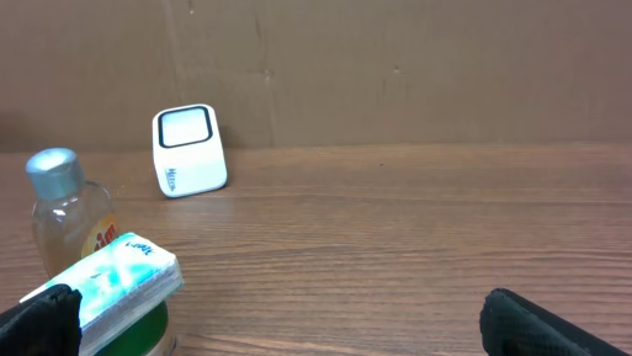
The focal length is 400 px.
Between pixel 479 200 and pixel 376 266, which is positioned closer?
pixel 376 266

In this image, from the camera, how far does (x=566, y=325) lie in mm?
77

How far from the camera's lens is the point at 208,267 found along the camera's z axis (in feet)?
1.296

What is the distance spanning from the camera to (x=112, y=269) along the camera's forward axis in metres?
0.229

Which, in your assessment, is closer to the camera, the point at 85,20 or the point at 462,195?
the point at 462,195

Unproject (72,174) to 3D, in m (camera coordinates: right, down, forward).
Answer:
(-0.162, -0.002, 0.255)

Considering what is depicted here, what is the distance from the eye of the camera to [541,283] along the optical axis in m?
0.349

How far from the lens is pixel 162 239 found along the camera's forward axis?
443 millimetres

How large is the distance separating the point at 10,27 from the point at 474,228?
777mm

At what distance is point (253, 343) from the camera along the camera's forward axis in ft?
1.026

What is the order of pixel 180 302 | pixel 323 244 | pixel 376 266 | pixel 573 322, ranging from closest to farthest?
pixel 573 322
pixel 180 302
pixel 376 266
pixel 323 244

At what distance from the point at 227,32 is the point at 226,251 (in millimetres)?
339

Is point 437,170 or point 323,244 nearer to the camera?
point 323,244

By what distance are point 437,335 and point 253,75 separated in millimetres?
446

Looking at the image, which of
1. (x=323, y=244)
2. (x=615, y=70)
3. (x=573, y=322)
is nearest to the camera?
(x=573, y=322)

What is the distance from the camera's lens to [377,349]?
0.303 meters

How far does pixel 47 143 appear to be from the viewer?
0.737m

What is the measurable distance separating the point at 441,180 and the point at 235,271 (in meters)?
0.281

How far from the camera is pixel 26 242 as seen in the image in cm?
45.7

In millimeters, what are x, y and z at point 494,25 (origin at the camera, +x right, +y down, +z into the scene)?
(232, -199, 524)

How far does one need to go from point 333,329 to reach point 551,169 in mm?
368

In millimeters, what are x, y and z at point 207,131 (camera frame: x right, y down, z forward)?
(-149, -65, 538)

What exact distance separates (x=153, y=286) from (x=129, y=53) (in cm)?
51.6
